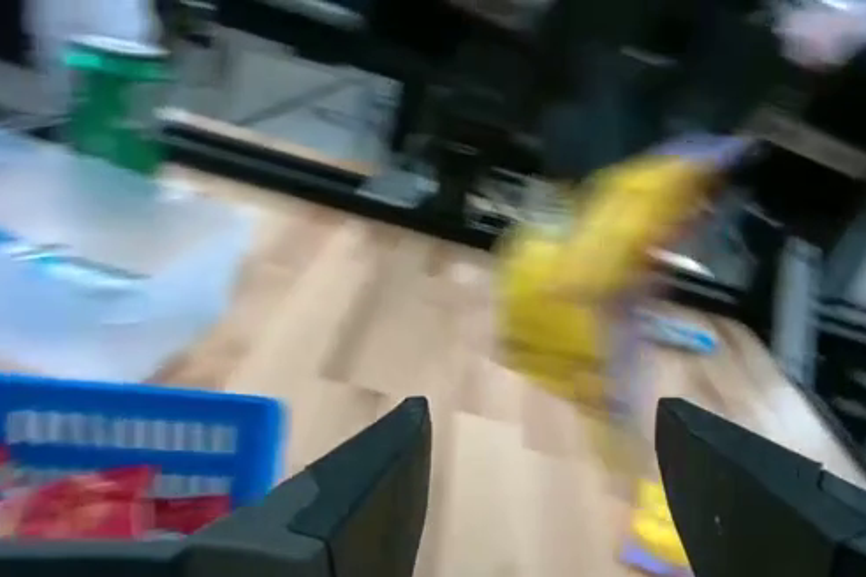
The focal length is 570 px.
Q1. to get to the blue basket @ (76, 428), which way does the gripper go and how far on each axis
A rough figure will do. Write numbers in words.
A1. left by seventeen centimetres / down by six centimetres / forward by nine centimetres

